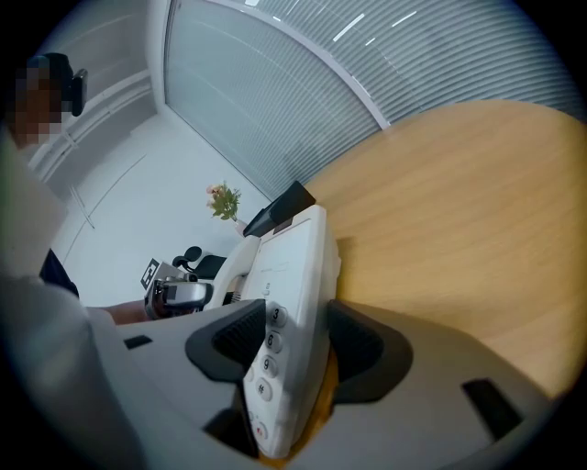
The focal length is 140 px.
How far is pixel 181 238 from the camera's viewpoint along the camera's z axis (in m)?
1.077

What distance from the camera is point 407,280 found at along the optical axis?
0.108m

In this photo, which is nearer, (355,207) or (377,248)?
(377,248)

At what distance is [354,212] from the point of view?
252mm

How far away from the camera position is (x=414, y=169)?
188 millimetres

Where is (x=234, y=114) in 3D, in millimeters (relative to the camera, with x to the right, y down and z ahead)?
(-410, -805, 724)

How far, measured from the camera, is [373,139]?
453 millimetres

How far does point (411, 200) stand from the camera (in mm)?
159

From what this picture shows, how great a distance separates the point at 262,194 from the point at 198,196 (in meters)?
0.638

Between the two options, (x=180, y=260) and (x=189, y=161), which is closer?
(x=180, y=260)

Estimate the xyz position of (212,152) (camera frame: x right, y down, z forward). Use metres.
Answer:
(-0.816, -0.795, 1.140)

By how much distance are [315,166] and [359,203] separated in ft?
2.118

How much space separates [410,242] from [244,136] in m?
1.129

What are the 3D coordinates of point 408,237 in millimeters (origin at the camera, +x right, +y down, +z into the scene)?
(131, 5, 134)

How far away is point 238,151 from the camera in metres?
1.008

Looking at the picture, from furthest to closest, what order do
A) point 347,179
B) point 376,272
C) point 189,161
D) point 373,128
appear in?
1. point 189,161
2. point 373,128
3. point 347,179
4. point 376,272

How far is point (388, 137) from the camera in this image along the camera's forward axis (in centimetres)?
36.0

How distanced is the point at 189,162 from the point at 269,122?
1023 mm

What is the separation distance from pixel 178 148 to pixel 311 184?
151.7 cm

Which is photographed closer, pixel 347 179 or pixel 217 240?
pixel 347 179

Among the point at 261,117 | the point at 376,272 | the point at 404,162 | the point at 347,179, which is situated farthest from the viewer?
the point at 261,117

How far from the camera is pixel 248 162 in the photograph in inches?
41.83

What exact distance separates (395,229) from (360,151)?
1.479 ft
